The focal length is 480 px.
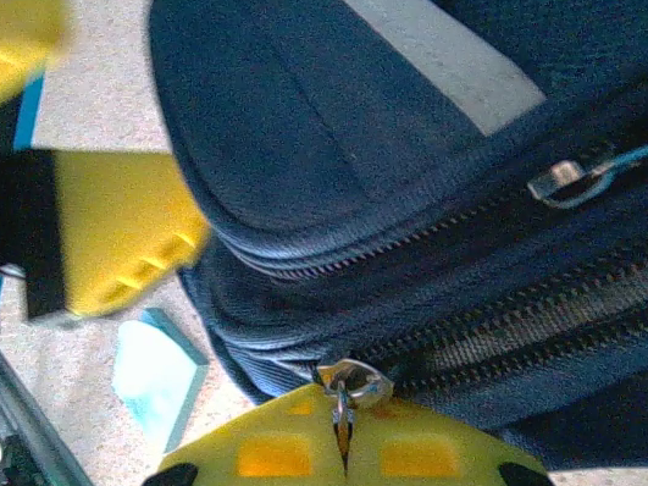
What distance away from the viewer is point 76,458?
0.453 metres

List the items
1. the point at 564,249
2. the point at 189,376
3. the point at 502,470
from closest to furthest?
the point at 502,470 → the point at 564,249 → the point at 189,376

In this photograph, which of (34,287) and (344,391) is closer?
(344,391)

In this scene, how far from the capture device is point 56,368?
0.493 m

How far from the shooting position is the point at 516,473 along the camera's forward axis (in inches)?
2.36

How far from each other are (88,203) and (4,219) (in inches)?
1.21

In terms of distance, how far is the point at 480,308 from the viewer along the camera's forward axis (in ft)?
0.283

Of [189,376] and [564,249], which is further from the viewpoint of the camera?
[189,376]

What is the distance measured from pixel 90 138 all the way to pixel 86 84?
0.062 metres

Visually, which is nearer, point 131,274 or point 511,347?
point 511,347

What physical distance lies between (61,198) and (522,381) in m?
0.153

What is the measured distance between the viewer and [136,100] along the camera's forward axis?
0.426 metres

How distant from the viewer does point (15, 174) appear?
0.558ft

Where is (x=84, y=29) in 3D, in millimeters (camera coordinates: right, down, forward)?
(-254, -226, 507)

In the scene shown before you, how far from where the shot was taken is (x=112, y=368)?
42.1cm

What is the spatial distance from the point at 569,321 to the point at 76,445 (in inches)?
19.54

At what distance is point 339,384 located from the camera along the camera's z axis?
0.084 m

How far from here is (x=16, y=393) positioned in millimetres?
554

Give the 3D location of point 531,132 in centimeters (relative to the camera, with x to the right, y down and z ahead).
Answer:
(3.5, -1.8, 7.8)

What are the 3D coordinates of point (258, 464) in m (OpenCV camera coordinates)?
(-0.010, 0.033, 0.072)

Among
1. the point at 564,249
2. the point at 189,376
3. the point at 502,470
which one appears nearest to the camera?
the point at 502,470

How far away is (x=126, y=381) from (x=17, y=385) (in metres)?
0.270

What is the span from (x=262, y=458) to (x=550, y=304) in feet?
0.177
